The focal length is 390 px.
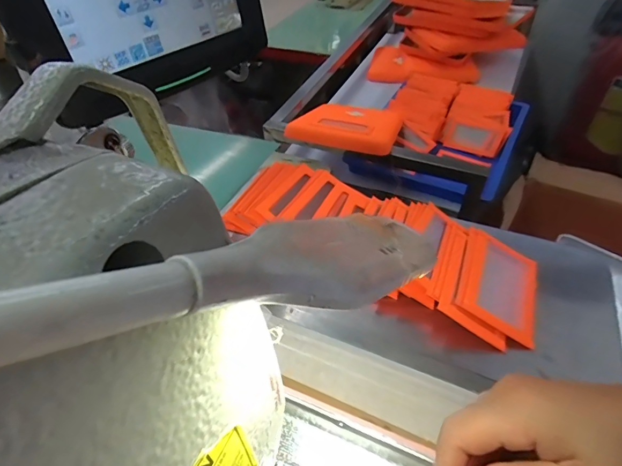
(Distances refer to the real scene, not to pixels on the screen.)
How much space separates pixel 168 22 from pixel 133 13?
0.028m

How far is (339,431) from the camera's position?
268mm

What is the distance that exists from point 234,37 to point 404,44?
0.845 meters

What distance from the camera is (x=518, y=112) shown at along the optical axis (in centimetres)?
86.3

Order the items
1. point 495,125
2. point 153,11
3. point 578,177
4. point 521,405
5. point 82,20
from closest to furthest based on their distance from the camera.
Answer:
1. point 521,405
2. point 82,20
3. point 153,11
4. point 495,125
5. point 578,177

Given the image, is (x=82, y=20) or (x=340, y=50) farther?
(x=340, y=50)

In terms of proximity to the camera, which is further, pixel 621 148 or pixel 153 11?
pixel 621 148

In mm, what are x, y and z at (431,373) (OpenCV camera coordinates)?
(94, 110, 312)

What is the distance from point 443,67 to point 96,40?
3.004 ft

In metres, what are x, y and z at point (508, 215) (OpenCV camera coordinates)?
(0.419, -0.037, 0.855)

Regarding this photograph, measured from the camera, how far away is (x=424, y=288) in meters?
0.349

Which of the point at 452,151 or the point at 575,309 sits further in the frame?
the point at 452,151

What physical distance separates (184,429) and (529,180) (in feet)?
3.186

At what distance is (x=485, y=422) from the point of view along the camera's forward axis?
21.7cm

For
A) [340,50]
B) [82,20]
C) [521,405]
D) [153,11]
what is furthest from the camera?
[340,50]

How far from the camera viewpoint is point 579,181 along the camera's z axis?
988mm

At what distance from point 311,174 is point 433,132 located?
450mm

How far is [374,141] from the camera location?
0.624 m

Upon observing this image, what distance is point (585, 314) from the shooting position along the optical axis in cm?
35.0

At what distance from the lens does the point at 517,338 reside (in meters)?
0.329

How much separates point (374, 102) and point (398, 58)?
0.143 m

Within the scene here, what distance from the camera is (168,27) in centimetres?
30.4

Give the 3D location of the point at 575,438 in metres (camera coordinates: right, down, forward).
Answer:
(0.131, 0.102, 0.201)
